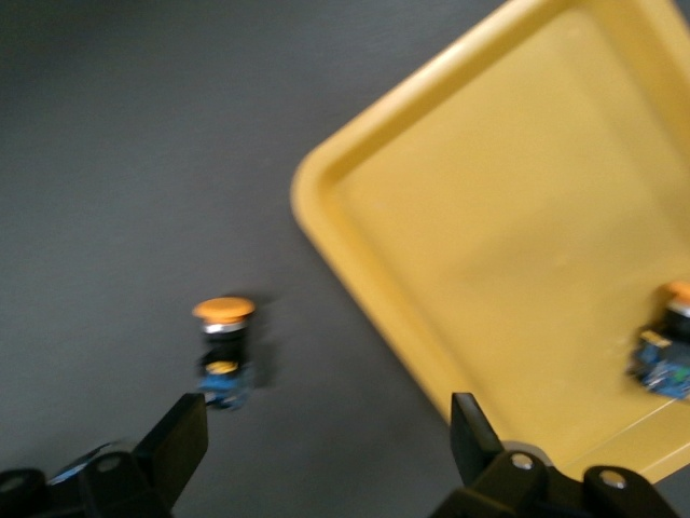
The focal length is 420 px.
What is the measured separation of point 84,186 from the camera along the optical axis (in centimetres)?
32.0

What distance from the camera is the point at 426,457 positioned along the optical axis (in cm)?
33.7

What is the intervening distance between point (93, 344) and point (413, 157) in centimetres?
29.6

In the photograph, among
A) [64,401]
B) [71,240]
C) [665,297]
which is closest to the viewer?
[665,297]

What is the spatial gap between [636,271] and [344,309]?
218mm

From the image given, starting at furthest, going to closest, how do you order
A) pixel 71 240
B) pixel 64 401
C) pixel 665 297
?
pixel 64 401
pixel 71 240
pixel 665 297

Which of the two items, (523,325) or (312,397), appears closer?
(523,325)

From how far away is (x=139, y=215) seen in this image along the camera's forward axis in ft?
1.05

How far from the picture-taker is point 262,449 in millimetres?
345

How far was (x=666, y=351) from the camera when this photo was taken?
0.29 metres

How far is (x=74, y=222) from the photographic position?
324 mm

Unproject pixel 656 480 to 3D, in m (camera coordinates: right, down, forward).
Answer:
(0.221, 0.158, 0.297)

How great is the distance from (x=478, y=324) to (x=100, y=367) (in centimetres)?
30.7

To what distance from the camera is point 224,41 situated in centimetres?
29.8

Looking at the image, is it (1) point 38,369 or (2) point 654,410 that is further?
(1) point 38,369

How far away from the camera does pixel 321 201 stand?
287 mm

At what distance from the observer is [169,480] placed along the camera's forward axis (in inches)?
4.77

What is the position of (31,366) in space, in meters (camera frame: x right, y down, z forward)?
(-0.264, 0.088, 0.345)

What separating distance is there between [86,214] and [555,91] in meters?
0.36

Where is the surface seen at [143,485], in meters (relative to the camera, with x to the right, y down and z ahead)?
(-0.045, 0.050, 0.092)

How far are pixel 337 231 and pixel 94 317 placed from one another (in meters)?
0.21
